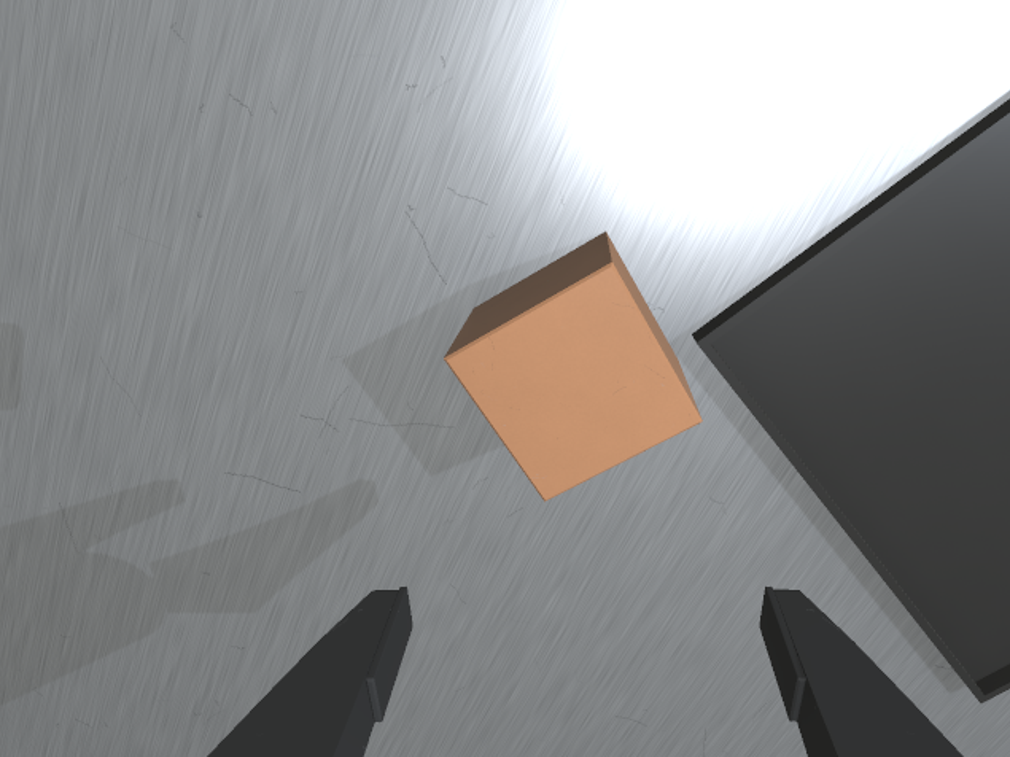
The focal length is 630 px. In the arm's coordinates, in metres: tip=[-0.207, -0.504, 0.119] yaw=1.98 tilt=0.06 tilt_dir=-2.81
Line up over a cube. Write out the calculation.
Cube: pixel (573, 369)
Going straight down, the gripper lands at: (585, 425)
Gap right in the picture ≈ -0.003 m
Gap up in the picture ≈ 0.018 m
Picture right, in the arm's axes = (cos(yaw), sin(yaw)) = (cos(1.98), sin(1.98)) = (-0.398, 0.917)
Picture up, in the arm's axes = (-sin(yaw), cos(yaw)) = (-0.917, -0.398)
Move = gap right × picture right + gap up × picture up = -0.003 × (-0.398, 0.917) + 0.018 × (-0.917, -0.398) = (-0.015, -0.010) m
Target = tip + move = (-0.207, -0.504) + (-0.015, -0.010) = (-0.222, -0.514) m
Distance to move = √((-0.015)² + (-0.010)²) = 0.018 m
Lined up already (within 0.02 m)? 0.018 < 0.02, so yes
